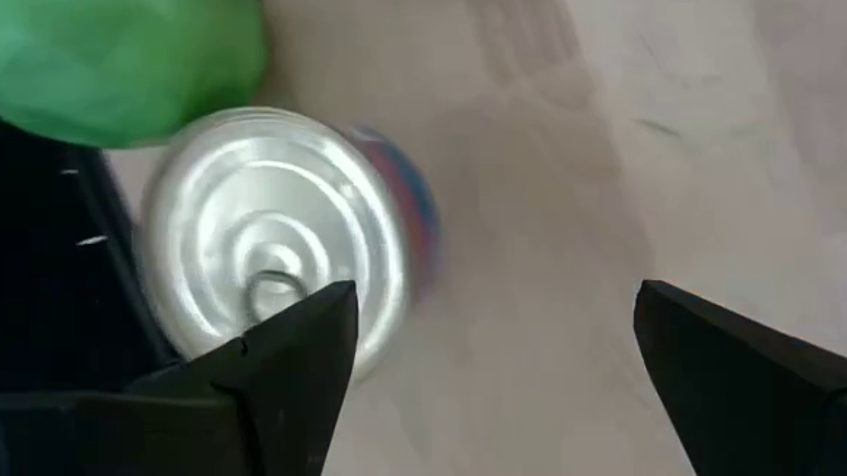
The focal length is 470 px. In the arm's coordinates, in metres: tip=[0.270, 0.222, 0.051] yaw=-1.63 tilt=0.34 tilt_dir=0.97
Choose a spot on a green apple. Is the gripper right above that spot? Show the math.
Green apple: pixel (113, 26)
Where the gripper would land: (524, 250)
Offset right in the picture ≈ -0.084 m
Offset up in the picture ≈ 0.060 m
Picture right, in the arm's axes = (cos(yaw), sin(yaw)) = (cos(-1.63), sin(-1.63)) = (-0.059, -0.998)
Picture up, in the arm's axes = (-sin(yaw), cos(yaw)) = (0.998, -0.059)
Move = offset right · picture right + offset up · picture up = -0.084 · (-0.059, -0.998) + 0.060 · (0.998, -0.059) = (0.065, 0.080) m
New position = tip + move = (0.270, 0.222) + (0.065, 0.080) = (0.335, 0.302) m
Distance to move = √(0.065² + 0.080²) = 0.103 m
Lined up (within 0.02 m)? 0.103 ≥ 0.02, so no
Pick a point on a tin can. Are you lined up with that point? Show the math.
Tin can: pixel (280, 250)
Where the gripper would land: (524, 250)
Offset right in the picture ≈ -0.060 m
Offset up in the picture ≈ 0.005 m
Picture right, in the arm's axes = (cos(yaw), sin(yaw)) = (cos(-1.63), sin(-1.63)) = (-0.059, -0.998)
Picture up, in the arm's axes = (-sin(yaw), cos(yaw)) = (0.998, -0.059)
Move = offset right · picture right + offset up · picture up = -0.060 · (-0.059, -0.998) + 0.005 · (0.998, -0.059) = (0.009, 0.060) m
New position = tip + move = (0.270, 0.222) + (0.009, 0.060) = (0.279, 0.282) m
Distance to move = √(0.009² + 0.060²) = 0.061 m
Lined up (within 0.02 m)? 0.061 ≥ 0.02, so no
